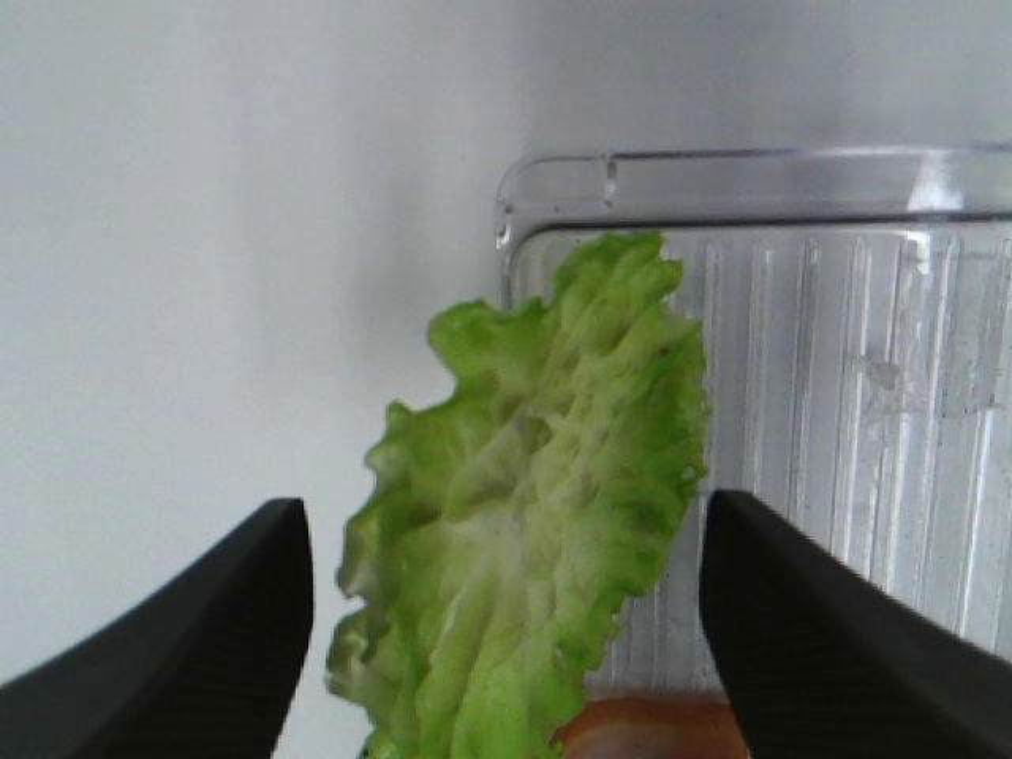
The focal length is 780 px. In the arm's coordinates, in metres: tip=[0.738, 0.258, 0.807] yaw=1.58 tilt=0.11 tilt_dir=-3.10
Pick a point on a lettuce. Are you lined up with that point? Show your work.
Lettuce: at (525, 509)
Where the gripper would land: (501, 512)
Error right in the image ≈ 0.005 m
Error up in the image ≈ -0.004 m
Image right, in the arm's axes = (cos(yaw), sin(yaw)) = (cos(1.58), sin(1.58)) = (-0.009, 1.000)
Image up, in the arm's axes = (-sin(yaw), cos(yaw)) = (-1.000, -0.009)
Move = error right * image right + error up * image up = 0.005 * (-0.009, 1.000) + (-0.004) * (-1.000, -0.009) = (0.004, 0.005) m
Goal = tip + move = (0.738, 0.258) + (0.004, 0.005) = (0.742, 0.263) m
Distance to move = sqrt(0.004^2 + 0.005^2) = 0.006 m
Lined up (within 0.02 m)? 0.006 < 0.02, so yes
